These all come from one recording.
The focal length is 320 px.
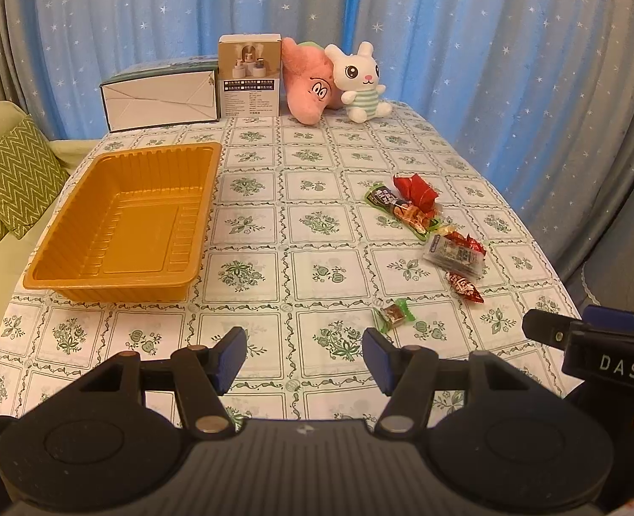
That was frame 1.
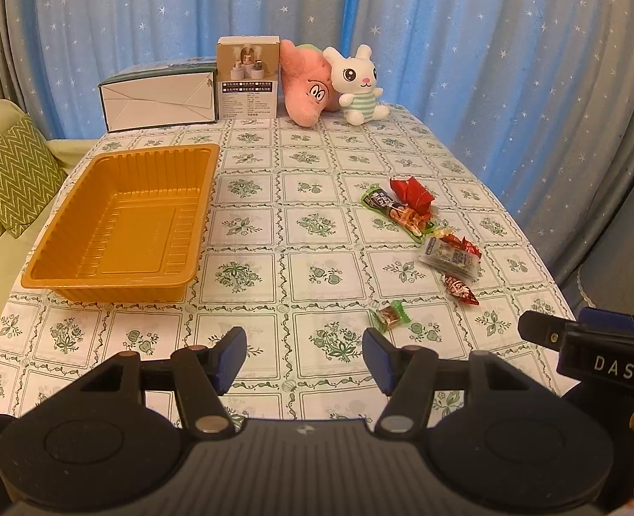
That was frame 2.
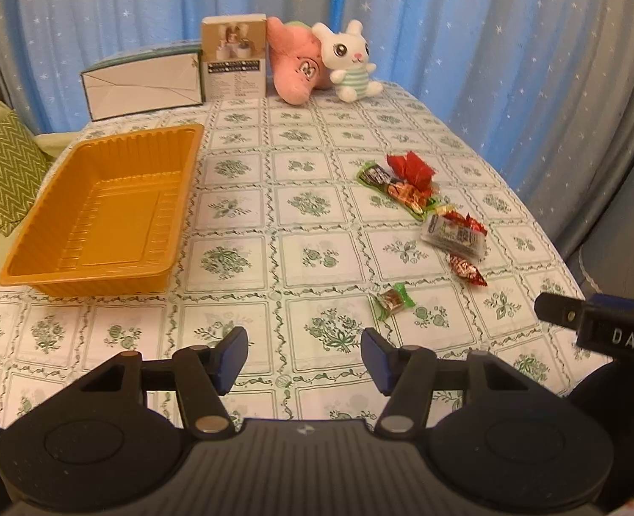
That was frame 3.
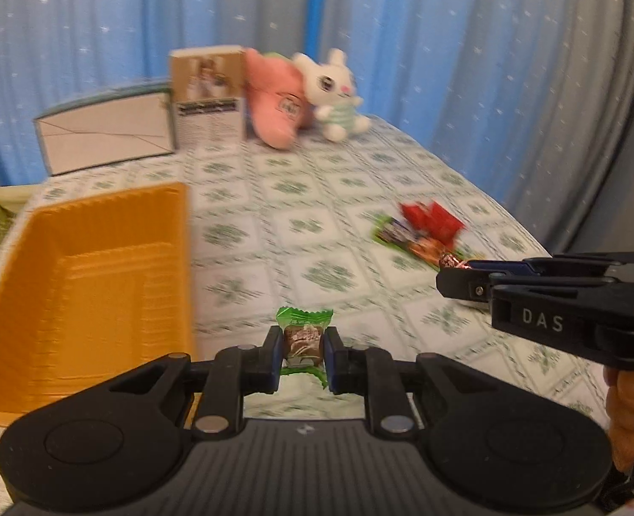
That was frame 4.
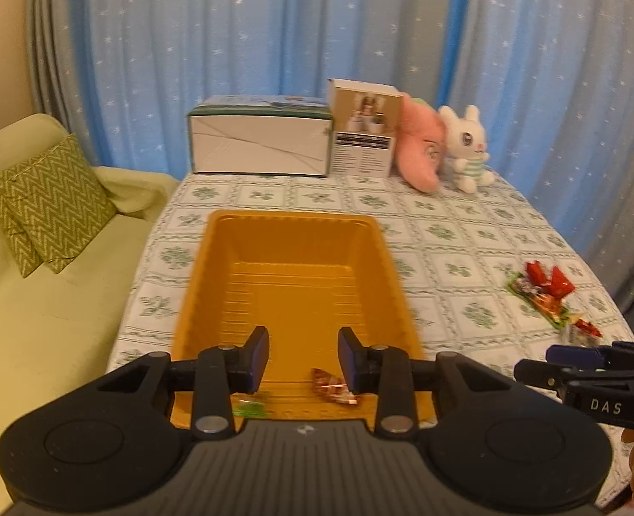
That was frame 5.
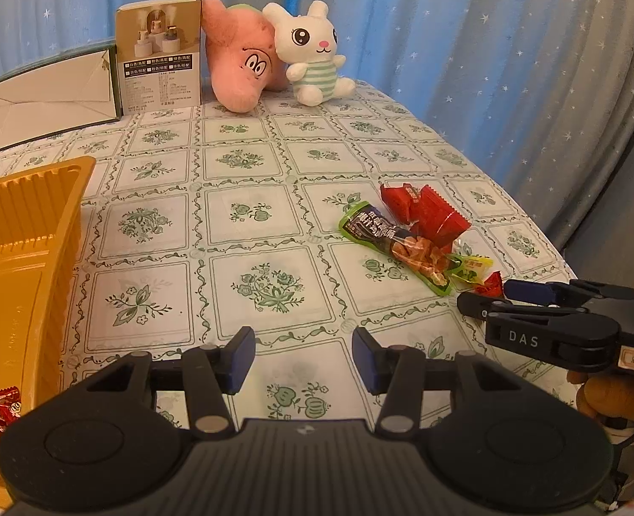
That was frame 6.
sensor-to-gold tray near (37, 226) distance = 21.2 centimetres
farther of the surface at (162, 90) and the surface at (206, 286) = the surface at (162, 90)
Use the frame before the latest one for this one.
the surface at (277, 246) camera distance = 40.4 centimetres
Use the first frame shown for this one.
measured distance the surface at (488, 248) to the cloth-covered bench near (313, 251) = 26.5 centimetres
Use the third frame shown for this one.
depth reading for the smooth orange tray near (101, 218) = 34.9 centimetres
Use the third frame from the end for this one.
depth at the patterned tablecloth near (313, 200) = 43.5 centimetres
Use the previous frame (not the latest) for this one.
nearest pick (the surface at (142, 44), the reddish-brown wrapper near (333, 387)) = the reddish-brown wrapper near (333, 387)
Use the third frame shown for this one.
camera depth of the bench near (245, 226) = 36.2 centimetres
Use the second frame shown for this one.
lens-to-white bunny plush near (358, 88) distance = 61.7 centimetres
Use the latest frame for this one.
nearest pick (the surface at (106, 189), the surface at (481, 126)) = the surface at (106, 189)
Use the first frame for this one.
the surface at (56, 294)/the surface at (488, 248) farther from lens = the surface at (488, 248)
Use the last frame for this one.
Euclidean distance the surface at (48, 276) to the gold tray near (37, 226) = 14.4 centimetres
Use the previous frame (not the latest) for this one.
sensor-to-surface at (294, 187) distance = 57.2 centimetres
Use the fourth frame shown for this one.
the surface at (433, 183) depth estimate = 51.8 centimetres
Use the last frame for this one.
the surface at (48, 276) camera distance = 13.3 centimetres
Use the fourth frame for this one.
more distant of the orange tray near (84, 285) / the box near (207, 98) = the box
